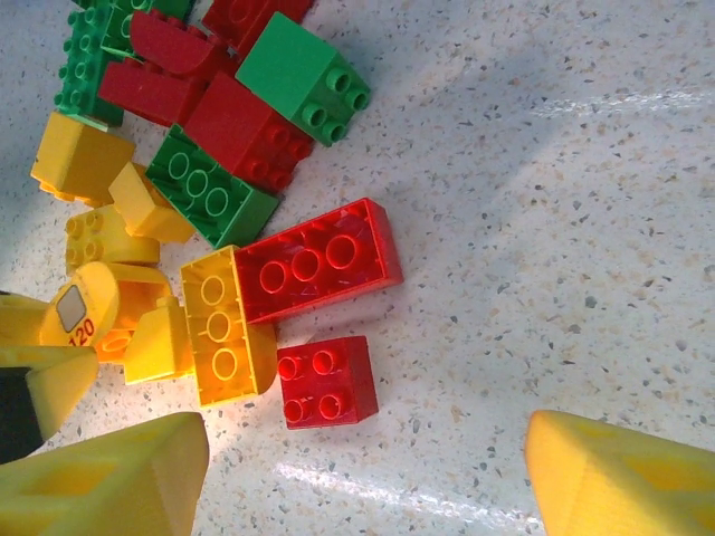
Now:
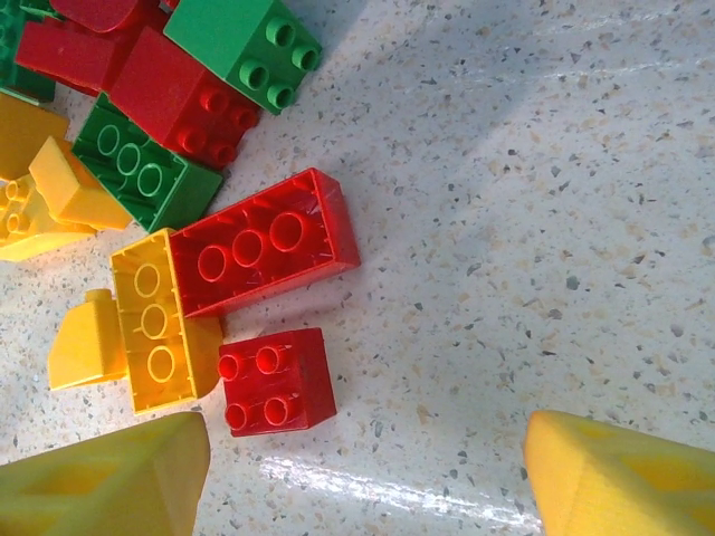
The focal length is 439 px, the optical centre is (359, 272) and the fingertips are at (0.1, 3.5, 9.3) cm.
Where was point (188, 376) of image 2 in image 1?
[250, 375]
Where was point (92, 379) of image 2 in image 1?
[164, 376]
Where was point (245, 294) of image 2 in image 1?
[302, 305]
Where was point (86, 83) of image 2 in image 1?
[163, 117]
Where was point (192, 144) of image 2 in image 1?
[257, 173]
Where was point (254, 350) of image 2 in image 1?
[310, 353]
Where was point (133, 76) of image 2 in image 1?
[206, 113]
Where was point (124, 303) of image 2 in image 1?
[191, 309]
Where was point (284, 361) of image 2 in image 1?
[337, 363]
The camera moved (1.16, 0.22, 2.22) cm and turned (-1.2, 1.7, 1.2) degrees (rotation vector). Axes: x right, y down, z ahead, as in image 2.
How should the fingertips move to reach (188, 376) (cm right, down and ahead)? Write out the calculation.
In image 1: (250, 375)
Lens distortion: small
With the camera's turn undone = (250, 375) rotated by (1.2, -1.7, -1.2) degrees = (239, 369)
Disparity in x = 239 - 188 = 51 px
Pixels from centre = 239 - 359 = -120 px
Depth = (focal length * move right - pixels from centre * move ahead) / disparity = (439 * 1.16 - (-120) * 2.22) / 51 = (509.24 - (-266.4)) / 51 = 775.64 / 51 = 15.2 cm
Right of the camera = (x - centre x) * depth / focal length = (188 - 359) * 15.2 / 439 = -5.9 cm
Down from the camera = (y - centre y) * depth / focal length = (376 - 272) * 15.2 / 439 = 3.6 cm
From the fingertips = (right, down, depth) - fingertips = (-5.9, 3.6, 15.2) - (0.1, 3.5, 9.3) = (-6.0, 0.1, 5.9) cm
If I closed now, would that point be between the fingertips? no
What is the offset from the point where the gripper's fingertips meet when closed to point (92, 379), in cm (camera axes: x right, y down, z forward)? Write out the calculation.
In image 1: (164, 376)
Lens distortion: small
With the camera's turn undone = (164, 376) rotated by (1.2, -1.7, -1.2) degrees = (151, 372)
Disparity in x = 151 - 92 = 59 px
Pixels from centre = 151 - 359 = -208 px
Depth = (focal length * move right - pixels from centre * move ahead) / disparity = (439 * 1.16 - (-208) * 2.22) / 59 = (509.24 - (-461.76)) / 59 = 971 / 59 = 16.5 cm
Right of the camera ~ -10.2 cm
Down from the camera ~ 4.1 cm
From the fingertips = (right, down, depth) - fingertips = (-10.2, 4.1, 16.5) - (0.1, 3.5, 9.3) = (-10.3, 0.6, 7.2) cm
If I closed now, would that point be between the fingertips? no
